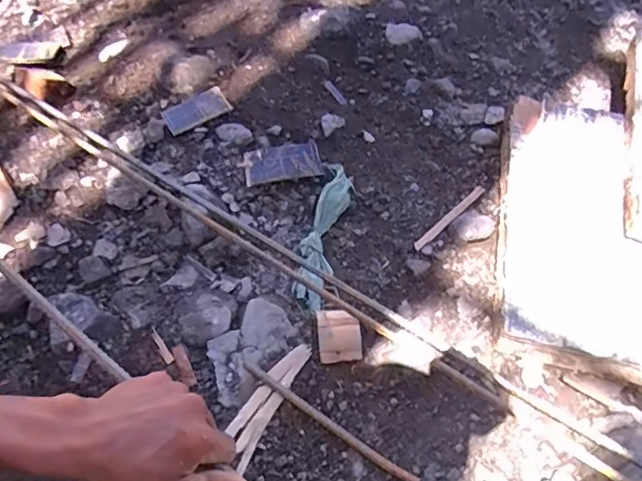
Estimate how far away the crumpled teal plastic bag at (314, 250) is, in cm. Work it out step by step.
Edge pixels: (339, 164), (304, 303)
True size: about 21.4 cm
Apparent size = sqrt((339 - 304)^2 + (303 - 164)^2) = 143 px
Focal length: about 530 px
Distance = focal length * true size / apparent size = 530 * 21.4 / 143 = 79.3 cm
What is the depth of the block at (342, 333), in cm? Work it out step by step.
Edge pixels: (339, 309), (339, 362)
True size: about 7.0 cm
Apparent size = 362 - 309 = 53 px
Distance = focal length * true size / apparent size = 530 * 7.0 / 53 = 70.0 cm
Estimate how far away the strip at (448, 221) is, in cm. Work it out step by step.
Edge pixels: (415, 249), (483, 188)
True size: about 14.6 cm
Apparent size = sqrt((483 - 415)^2 + (249 - 188)^2) = 91 px
Distance = focal length * true size / apparent size = 530 * 14.6 / 91 = 85.0 cm
